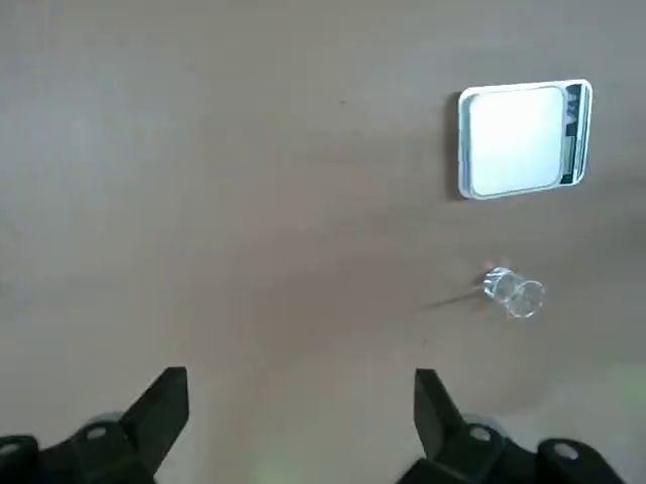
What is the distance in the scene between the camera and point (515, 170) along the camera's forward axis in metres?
0.55

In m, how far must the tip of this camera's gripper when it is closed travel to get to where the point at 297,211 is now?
0.40

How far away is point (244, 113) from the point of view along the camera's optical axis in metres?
0.49

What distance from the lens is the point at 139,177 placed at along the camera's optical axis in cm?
48.9

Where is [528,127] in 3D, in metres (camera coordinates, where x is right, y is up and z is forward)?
(0.282, 0.167, 0.539)

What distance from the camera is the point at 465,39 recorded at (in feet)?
1.70

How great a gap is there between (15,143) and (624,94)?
32.59 inches

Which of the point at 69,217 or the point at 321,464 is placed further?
the point at 321,464

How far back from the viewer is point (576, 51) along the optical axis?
1.807 feet

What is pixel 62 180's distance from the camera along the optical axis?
0.47 m

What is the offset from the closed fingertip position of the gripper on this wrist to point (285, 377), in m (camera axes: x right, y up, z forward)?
(-0.053, -0.150, 0.448)

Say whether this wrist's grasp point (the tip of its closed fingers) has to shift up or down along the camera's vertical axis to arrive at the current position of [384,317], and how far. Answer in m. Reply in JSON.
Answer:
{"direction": "down", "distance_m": 0.057}

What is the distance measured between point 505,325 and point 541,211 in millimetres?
196

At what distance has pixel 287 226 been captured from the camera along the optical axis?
1.777 feet

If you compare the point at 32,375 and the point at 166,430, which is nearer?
the point at 166,430

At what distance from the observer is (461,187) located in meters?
0.55

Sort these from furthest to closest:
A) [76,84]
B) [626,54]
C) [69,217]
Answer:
1. [626,54]
2. [69,217]
3. [76,84]

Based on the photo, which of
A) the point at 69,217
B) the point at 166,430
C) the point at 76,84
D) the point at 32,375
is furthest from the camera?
the point at 32,375

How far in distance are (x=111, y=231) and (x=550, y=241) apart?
651 millimetres

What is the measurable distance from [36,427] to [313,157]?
54.4 centimetres

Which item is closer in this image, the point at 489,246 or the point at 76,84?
the point at 76,84

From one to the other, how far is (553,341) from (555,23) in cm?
50.4

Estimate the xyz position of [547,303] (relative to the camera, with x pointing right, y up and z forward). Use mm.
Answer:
(378, -94, 659)

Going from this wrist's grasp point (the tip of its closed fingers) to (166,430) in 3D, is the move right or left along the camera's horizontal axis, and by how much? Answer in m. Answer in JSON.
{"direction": "left", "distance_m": 0.043}

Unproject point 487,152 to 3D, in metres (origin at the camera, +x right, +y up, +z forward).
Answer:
(0.222, 0.130, 0.534)

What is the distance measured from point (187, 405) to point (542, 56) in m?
0.63

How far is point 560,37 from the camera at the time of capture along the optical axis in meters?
0.54
